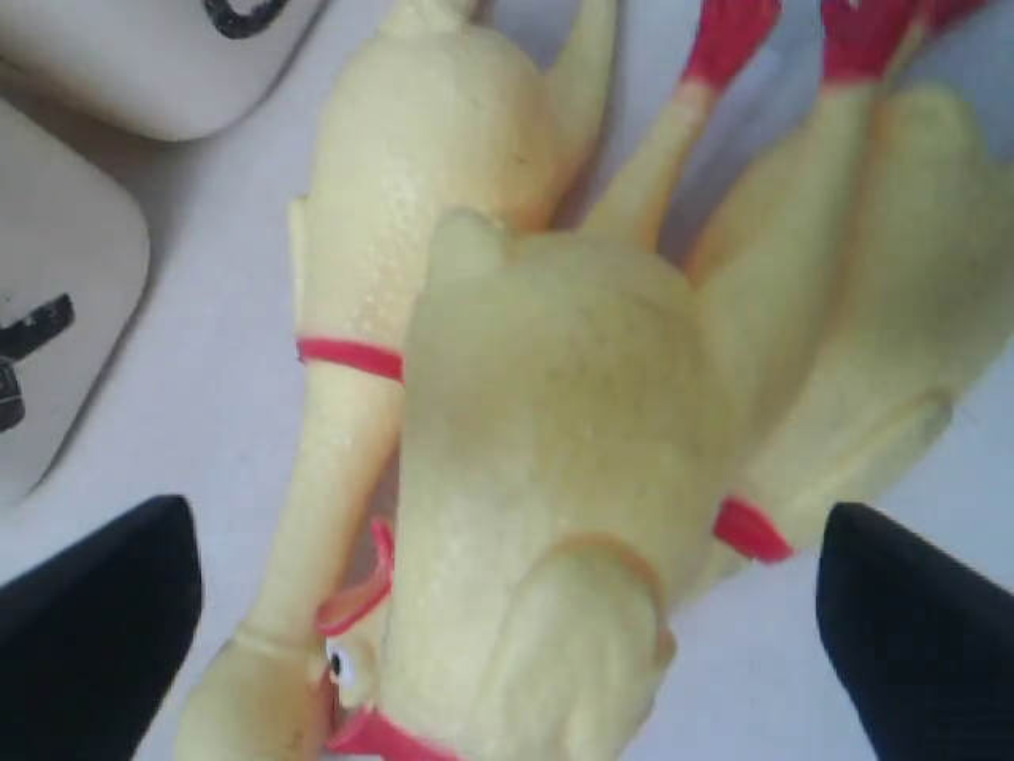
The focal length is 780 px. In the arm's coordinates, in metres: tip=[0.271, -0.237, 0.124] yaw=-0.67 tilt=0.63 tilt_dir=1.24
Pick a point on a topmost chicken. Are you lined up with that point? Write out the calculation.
Topmost chicken: pixel (555, 430)
Going straight down, the gripper lands at: (549, 548)
Gap right in the picture ≈ 0.002 m
Gap up in the picture ≈ 0.021 m
Picture right, in the arm's axes = (cos(yaw), sin(yaw)) = (cos(-0.67), sin(-0.67)) = (0.784, -0.621)
Picture up, in the arm's axes = (-sin(yaw), cos(yaw)) = (0.621, 0.784)
Move = gap right × picture right + gap up × picture up = 0.002 × (0.784, -0.621) + 0.021 × (0.621, 0.784) = (0.015, 0.015) m
Target = tip + move = (0.271, -0.237) + (0.015, 0.015) = (0.286, -0.222) m
Distance to move = √(0.015² + 0.015²) = 0.021 m
Lined up (within 0.02 m)? 0.021 ≥ 0.02, so no
